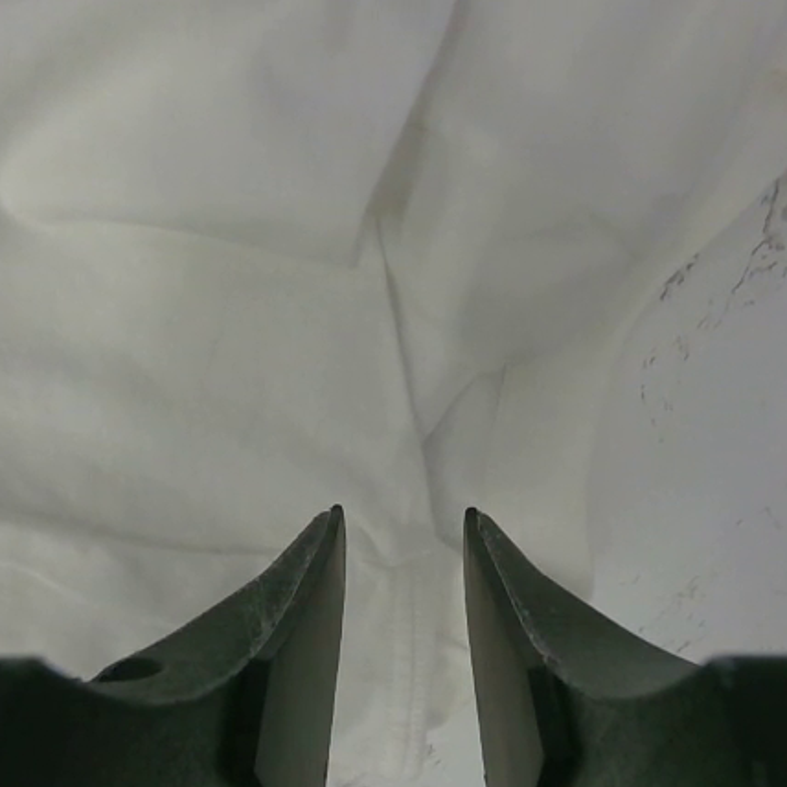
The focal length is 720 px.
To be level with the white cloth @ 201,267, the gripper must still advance 6 centimetres.
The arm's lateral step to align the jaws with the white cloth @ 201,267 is 5 centimetres to the left.
